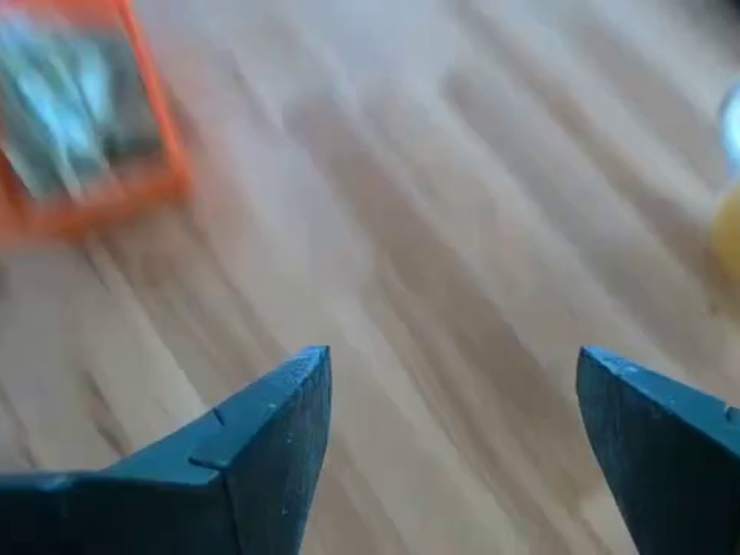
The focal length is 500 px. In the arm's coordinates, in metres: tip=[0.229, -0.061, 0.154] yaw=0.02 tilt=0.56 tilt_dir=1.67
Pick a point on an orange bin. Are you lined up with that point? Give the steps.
Orange bin: pixel (2, 218)
Spot straight below the gripper: (446, 373)
Offset right in the picture ~ -0.227 m
Offset up in the picture ~ 0.078 m
Picture right, in the arm's axes = (cos(yaw), sin(yaw)) = (cos(0.02), sin(0.02)) = (1.000, 0.020)
Picture up, in the arm's axes = (-sin(yaw), cos(yaw)) = (-0.020, 1.000)
Move = offset right * picture right + offset up * picture up = -0.227 * (1.000, 0.020) + 0.078 * (-0.020, 1.000) = (-0.229, 0.073) m
New position = tip + move = (0.229, -0.061) + (-0.229, 0.073) = (0.000, 0.012) m
Length of the move = sqrt((-0.229)**2 + 0.073**2) = 0.240 m
Lined up (within 0.02 m)? 0.240 >= 0.02, so no
